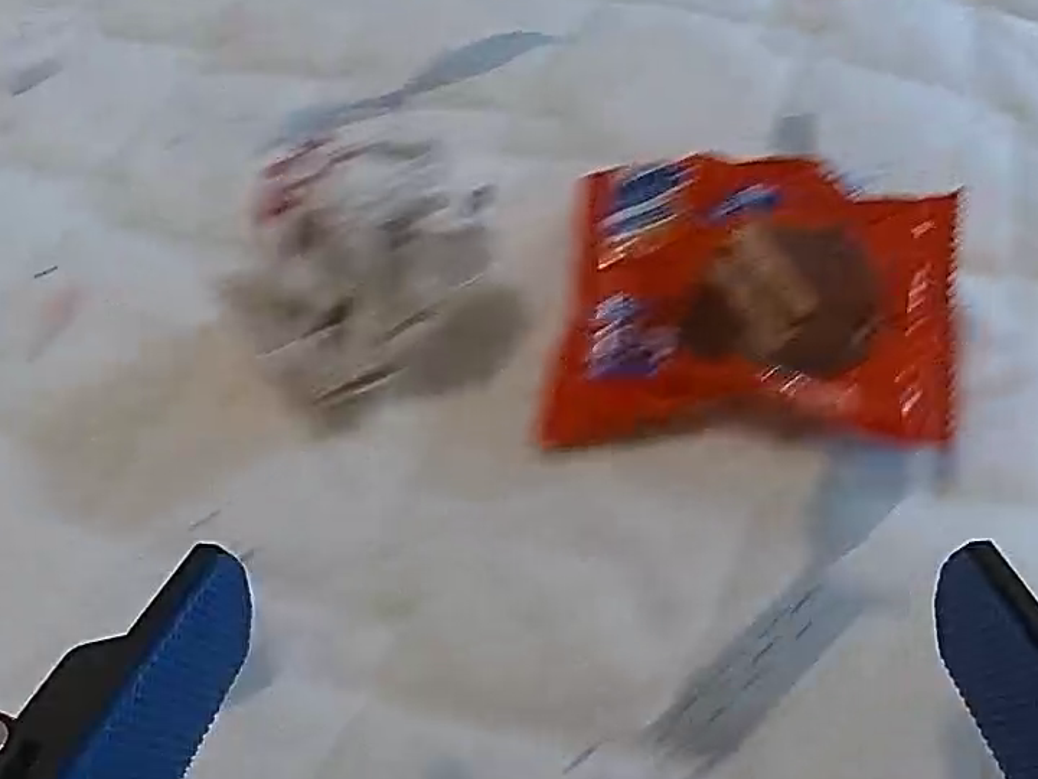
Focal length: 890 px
Scanning this image right to left, as in Arabic, would you reach the orange snack wrapper after or before the centre? before
A crop window starts centred on the image; to move it farther from the orange snack wrapper, should it slide right or left? left
